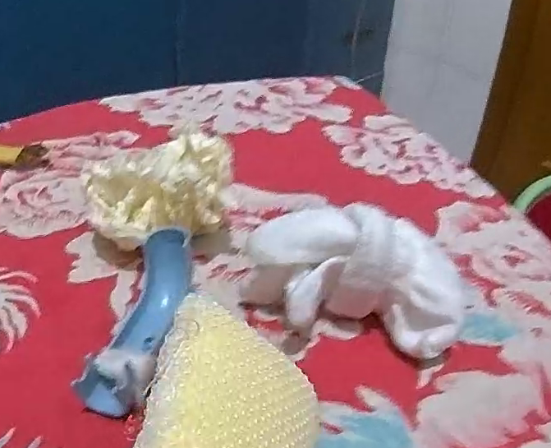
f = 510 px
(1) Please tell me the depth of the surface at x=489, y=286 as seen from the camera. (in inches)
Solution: 8.9 inches
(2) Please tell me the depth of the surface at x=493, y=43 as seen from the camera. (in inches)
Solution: 45.4 inches
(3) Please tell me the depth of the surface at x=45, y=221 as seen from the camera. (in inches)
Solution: 9.4 inches
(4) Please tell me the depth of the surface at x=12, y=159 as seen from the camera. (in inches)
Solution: 11.0 inches
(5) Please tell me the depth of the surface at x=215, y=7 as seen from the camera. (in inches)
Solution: 29.1 inches
